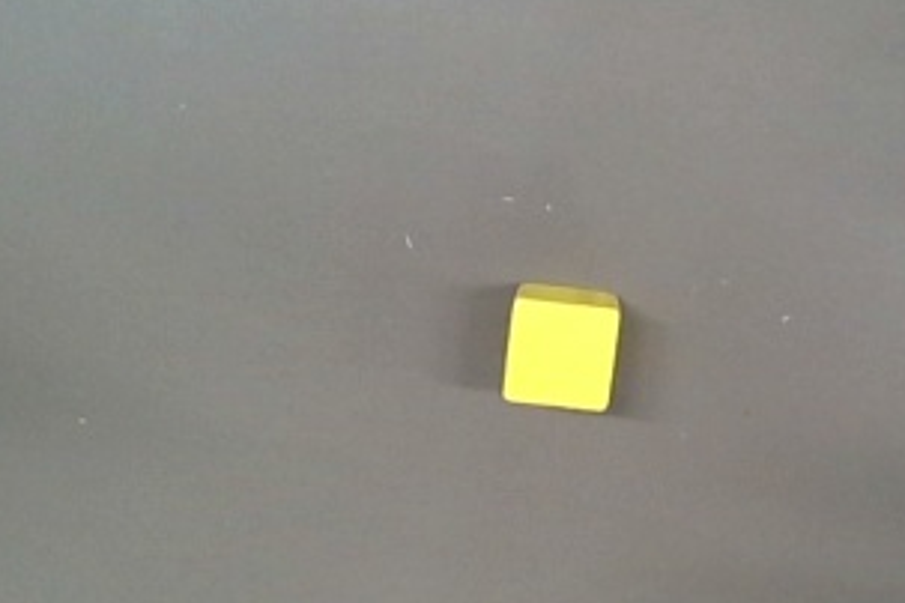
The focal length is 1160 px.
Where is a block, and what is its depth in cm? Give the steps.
Pixel: (563, 344)
Endpoints: (507, 341), (620, 354)
Apparent size = sqrt((620 - 507)**2 + (354 - 341)**2) = 114 px
Physical size ~ 5.2 cm
Depth = focal length * physical size / apparent size = 1160 * 5.2 / 114 = 52.9 cm
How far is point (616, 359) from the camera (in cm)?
58.7
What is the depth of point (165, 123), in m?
0.569
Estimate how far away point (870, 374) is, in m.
0.587
